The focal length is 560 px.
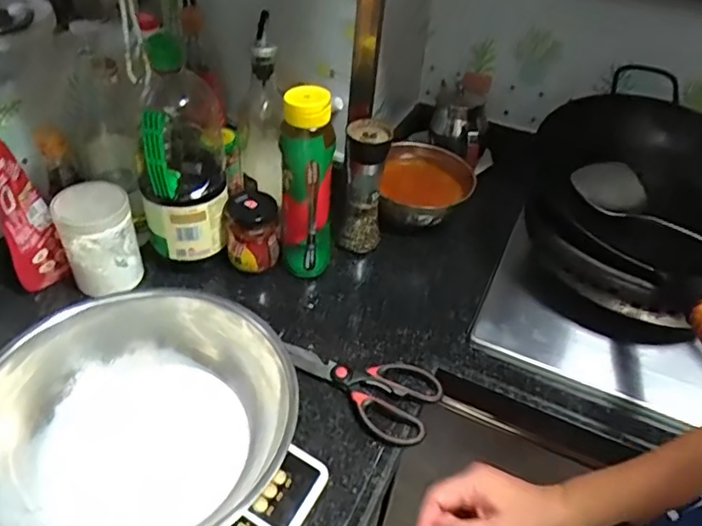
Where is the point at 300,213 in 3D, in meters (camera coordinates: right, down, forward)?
(-0.062, -0.061, 0.698)

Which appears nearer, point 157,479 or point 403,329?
point 157,479

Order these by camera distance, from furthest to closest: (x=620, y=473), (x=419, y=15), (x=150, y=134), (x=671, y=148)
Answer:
(x=419, y=15) → (x=671, y=148) → (x=150, y=134) → (x=620, y=473)

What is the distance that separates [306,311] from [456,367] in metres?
0.197

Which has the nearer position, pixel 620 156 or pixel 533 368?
pixel 533 368

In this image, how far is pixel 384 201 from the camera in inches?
30.96

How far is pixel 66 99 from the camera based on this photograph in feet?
2.360

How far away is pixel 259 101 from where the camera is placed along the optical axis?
0.691m

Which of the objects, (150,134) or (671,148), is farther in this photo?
(671,148)

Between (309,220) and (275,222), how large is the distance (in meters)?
0.052

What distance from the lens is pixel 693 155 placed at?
0.790 m

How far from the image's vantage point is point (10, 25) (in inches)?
23.93

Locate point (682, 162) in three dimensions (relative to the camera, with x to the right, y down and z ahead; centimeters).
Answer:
(46.6, -14.1, 79.5)

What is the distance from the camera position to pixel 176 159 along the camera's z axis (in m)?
0.682

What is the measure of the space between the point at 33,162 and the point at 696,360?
33.40 inches

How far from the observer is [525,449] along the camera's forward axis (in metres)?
0.725

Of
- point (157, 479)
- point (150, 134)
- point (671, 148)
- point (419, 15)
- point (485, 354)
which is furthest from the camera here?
point (419, 15)

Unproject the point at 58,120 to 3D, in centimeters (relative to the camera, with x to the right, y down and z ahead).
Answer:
(-38.2, -18.6, 73.8)

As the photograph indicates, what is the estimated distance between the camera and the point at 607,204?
791 mm

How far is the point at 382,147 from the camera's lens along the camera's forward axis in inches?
28.07

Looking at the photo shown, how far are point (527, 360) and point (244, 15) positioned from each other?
61.4 centimetres

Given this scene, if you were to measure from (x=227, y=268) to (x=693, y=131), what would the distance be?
0.669 m

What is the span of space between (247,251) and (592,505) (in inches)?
18.94
